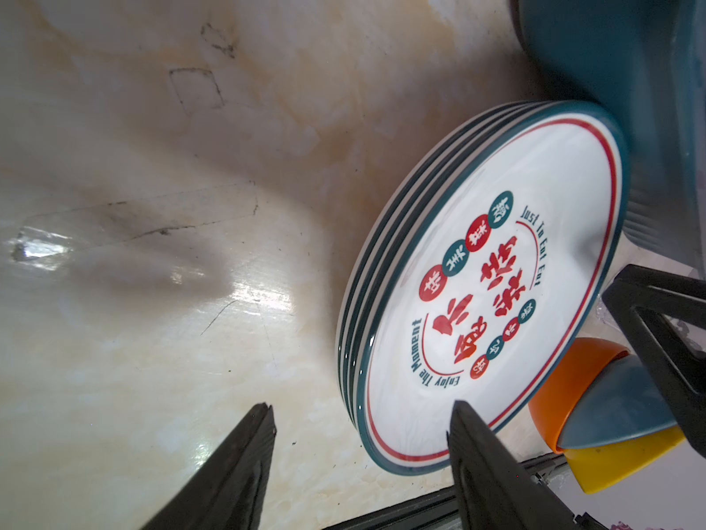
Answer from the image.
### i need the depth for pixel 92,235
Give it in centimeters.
Looks like 9.3 cm.

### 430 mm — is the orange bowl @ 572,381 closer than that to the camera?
Yes.

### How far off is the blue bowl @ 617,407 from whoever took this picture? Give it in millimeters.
Its depth is about 227 mm.

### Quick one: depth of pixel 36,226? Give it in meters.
It's roughly 0.086 m from the lens.

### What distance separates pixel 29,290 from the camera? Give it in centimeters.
It's 9.1 cm away.

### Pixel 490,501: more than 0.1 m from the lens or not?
No.

